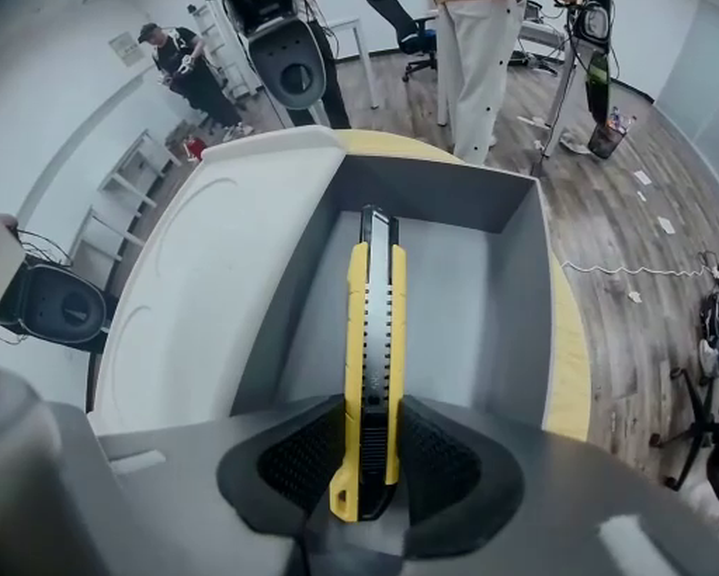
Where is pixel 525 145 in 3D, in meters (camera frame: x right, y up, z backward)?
(0.972, 0.864, -0.912)

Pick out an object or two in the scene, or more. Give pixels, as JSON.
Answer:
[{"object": "utility knife", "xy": [374, 319]}, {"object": "box", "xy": [500, 278]}]

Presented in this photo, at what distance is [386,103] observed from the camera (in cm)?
133.4

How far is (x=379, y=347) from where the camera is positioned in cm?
9.7

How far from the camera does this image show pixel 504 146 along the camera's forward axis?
93.6 cm

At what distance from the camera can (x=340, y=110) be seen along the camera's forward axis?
40.67 inches

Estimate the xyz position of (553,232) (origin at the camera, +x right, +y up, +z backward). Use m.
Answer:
(0.861, 0.255, -0.717)

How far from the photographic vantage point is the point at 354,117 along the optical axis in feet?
4.406

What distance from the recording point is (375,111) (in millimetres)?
1315

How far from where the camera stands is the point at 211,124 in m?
2.210

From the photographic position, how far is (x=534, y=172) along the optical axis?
801 mm
